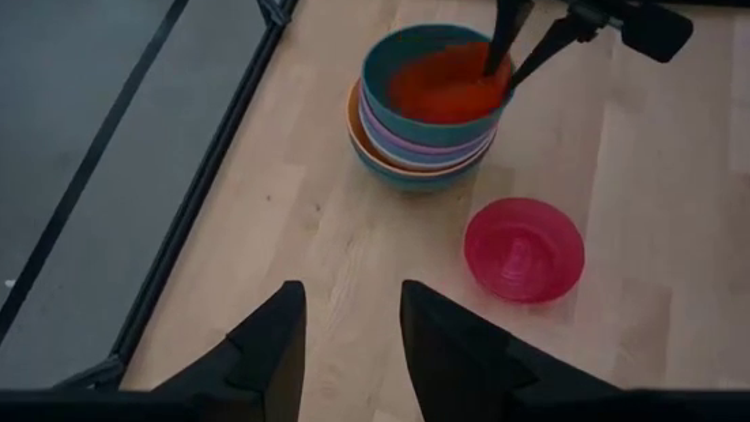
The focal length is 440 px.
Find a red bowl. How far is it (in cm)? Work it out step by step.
Location: (524, 242)
Edges: (524, 199), (524, 302)
Apparent size = 302 − 199 = 103 px
Actual size ≈ 11.3 cm
Depth = focal length × actual size ÷ apparent size = 440 × 11.3 ÷ 103 = 48.3 cm
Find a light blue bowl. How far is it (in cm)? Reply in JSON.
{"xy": [413, 42], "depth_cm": 47.3}
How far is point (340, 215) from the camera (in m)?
0.565
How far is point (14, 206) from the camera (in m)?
1.606
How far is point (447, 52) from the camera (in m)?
0.472
